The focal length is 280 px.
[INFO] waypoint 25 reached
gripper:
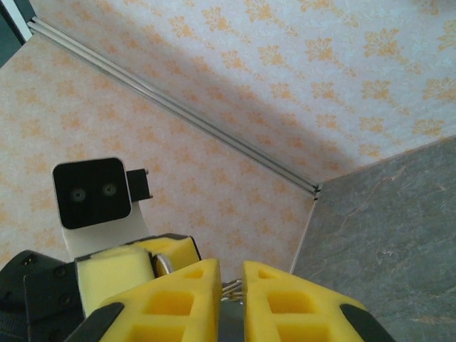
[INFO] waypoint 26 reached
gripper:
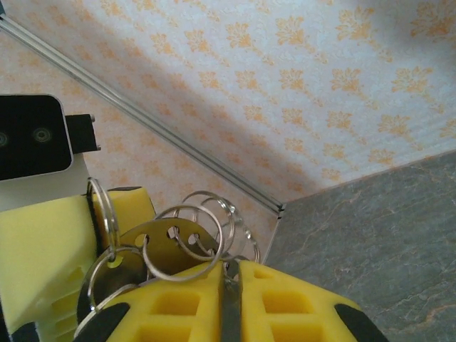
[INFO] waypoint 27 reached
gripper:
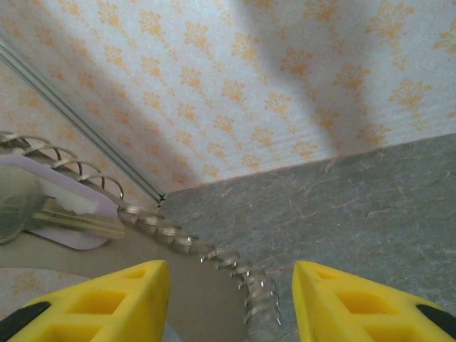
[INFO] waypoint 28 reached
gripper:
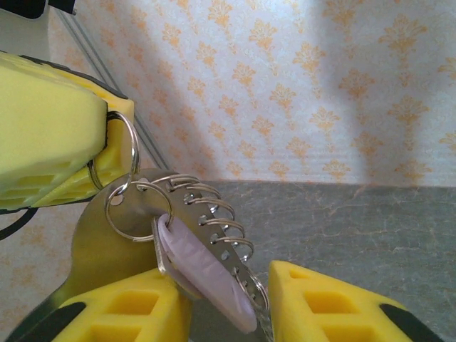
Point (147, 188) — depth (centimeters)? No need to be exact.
That's 8 centimeters.
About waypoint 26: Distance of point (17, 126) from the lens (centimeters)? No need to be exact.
Close to 14 centimeters.
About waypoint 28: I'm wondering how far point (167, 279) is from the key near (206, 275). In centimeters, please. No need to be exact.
About 1 centimeter apart.
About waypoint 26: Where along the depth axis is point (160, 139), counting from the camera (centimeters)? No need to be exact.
I'd say 83 centimeters.
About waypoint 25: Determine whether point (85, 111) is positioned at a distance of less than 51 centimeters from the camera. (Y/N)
N.
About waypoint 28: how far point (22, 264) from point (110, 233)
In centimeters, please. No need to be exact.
Straight line: 77 centimeters.
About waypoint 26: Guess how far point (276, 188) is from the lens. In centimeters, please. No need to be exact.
87 centimeters, roughly.
